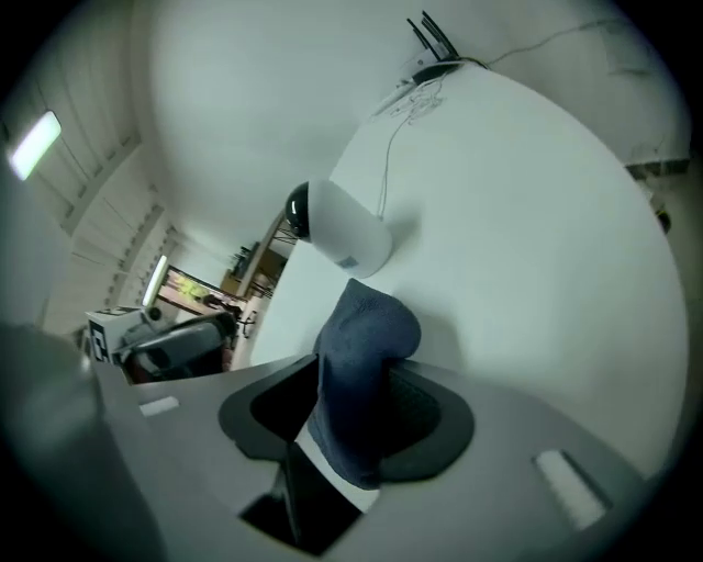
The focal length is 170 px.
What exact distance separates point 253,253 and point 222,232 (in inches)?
25.47

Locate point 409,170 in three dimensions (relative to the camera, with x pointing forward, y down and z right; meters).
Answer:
(0.213, -0.159, 0.087)

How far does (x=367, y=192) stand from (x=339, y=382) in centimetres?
28.9

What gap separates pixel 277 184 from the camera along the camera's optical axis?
1259 mm

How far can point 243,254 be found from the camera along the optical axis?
2.731 meters

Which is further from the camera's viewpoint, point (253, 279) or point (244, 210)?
point (244, 210)

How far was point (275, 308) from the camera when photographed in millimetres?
371

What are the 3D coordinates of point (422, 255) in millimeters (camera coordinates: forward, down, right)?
(140, -21, 64)

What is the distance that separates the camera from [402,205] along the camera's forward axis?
0.627 feet

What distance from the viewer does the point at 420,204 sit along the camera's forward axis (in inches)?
6.65

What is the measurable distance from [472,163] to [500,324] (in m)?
0.167

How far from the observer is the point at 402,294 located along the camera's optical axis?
0.455 feet

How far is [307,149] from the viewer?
36.49 inches

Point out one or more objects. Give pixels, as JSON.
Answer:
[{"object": "cloth", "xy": [368, 328]}]

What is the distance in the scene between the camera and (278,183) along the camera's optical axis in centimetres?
124.5

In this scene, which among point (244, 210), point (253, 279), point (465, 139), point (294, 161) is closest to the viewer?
point (465, 139)

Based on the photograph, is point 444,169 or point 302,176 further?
point 302,176

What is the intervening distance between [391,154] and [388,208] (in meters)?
0.166
